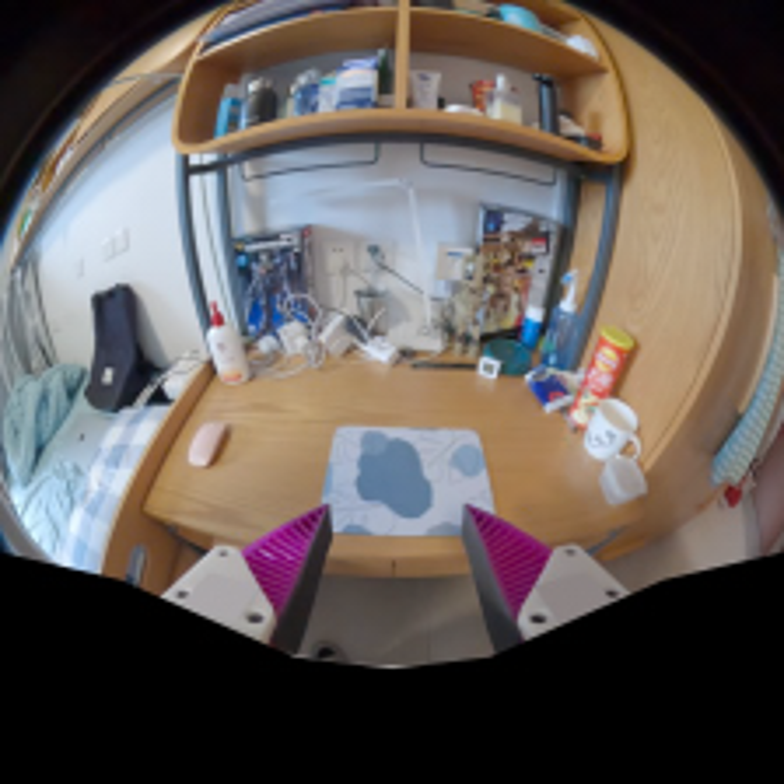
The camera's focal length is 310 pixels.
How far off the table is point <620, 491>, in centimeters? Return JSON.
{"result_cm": 4.4}
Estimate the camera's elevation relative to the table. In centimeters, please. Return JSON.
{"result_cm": 41.7}
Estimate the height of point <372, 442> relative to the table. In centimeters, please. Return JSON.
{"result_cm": 0.0}
